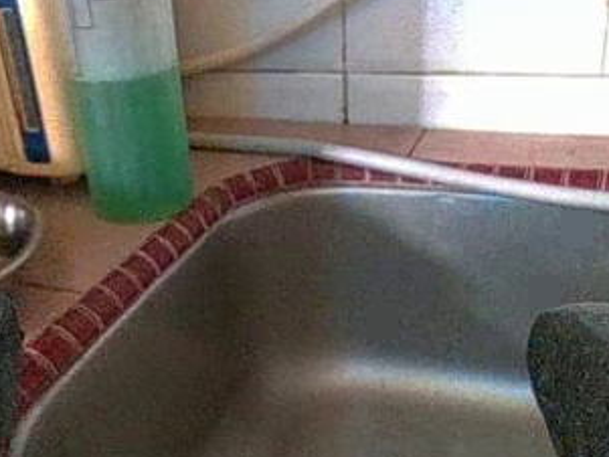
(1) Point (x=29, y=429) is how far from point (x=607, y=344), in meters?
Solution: 0.266 m
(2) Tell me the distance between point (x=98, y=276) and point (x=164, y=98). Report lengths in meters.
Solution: 0.102 m
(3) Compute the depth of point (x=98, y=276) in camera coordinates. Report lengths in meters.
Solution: 0.394 m
